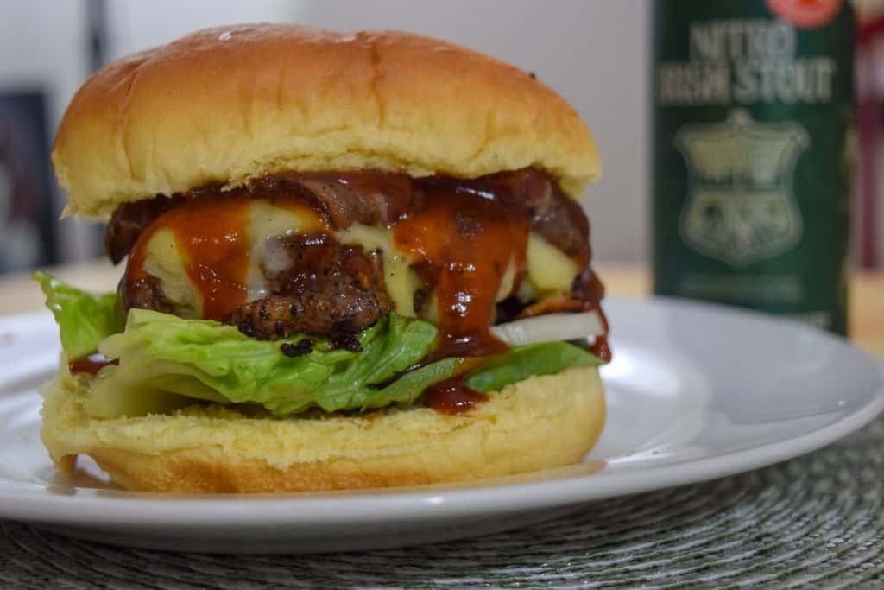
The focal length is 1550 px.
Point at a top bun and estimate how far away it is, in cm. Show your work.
Location: (308, 113)
Edges: (61, 122), (569, 109)
Apparent size = √((569 − 61)² + (122 − 109)²) = 508 px
Physical size ≈ 10.0 cm
Depth = focal length × physical size / apparent size = 1550 × 10.0 / 508 = 30.5 cm
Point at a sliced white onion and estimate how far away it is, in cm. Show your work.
Location: (550, 328)
Edges: (494, 333), (601, 323)
Apparent size = √((601 − 494)² + (333 − 323)²) = 107 px
Physical size ≈ 2.3 cm
Depth = focal length × physical size / apparent size = 1550 × 2.3 / 107 = 33.3 cm
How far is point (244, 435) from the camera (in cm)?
29.4
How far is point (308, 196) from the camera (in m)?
0.302
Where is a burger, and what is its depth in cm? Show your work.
Location: (326, 268)
Edges: (34, 277), (596, 277)
Apparent size = 596 − 34 = 562 px
Physical size ≈ 11.0 cm
Depth = focal length × physical size / apparent size = 1550 × 11.0 / 562 = 30.3 cm
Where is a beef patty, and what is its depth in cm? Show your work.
Location: (349, 270)
Edges: (116, 260), (586, 225)
Apparent size = √((586 − 116)² + (260 − 225)²) = 471 px
Physical size ≈ 9.2 cm
Depth = focal length × physical size / apparent size = 1550 × 9.2 / 471 = 30.3 cm
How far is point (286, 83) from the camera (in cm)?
30.1
